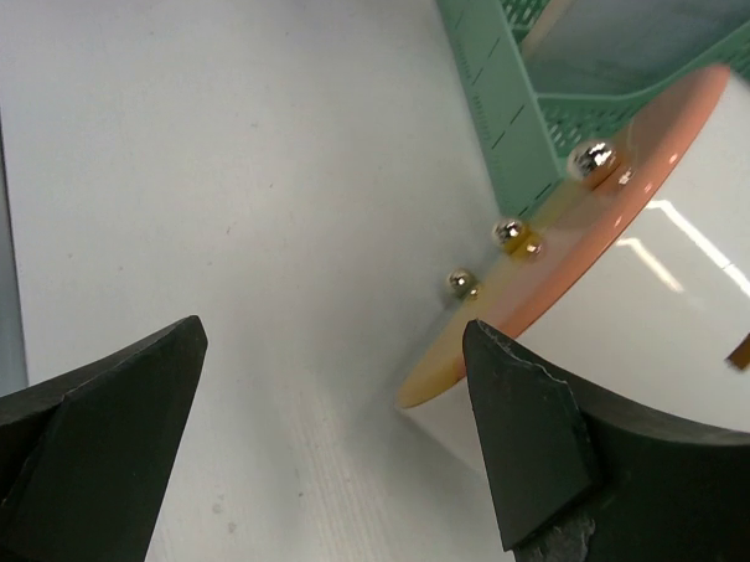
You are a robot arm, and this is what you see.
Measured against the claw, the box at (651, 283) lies right.
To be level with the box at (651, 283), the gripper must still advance 2 centimetres.
